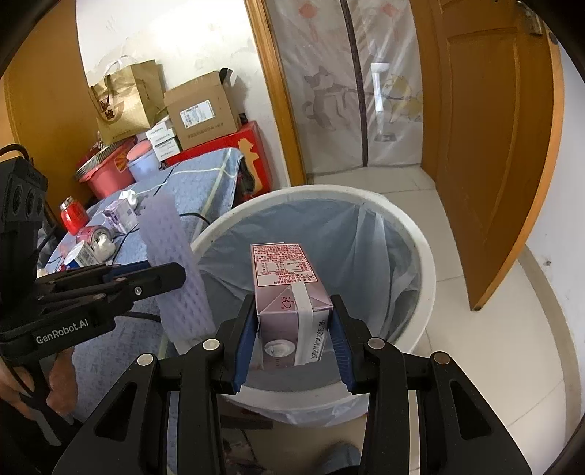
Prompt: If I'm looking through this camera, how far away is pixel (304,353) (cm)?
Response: 11.7 cm.

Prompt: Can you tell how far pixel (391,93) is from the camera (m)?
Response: 0.952 m.

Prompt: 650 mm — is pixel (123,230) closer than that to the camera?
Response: Yes.

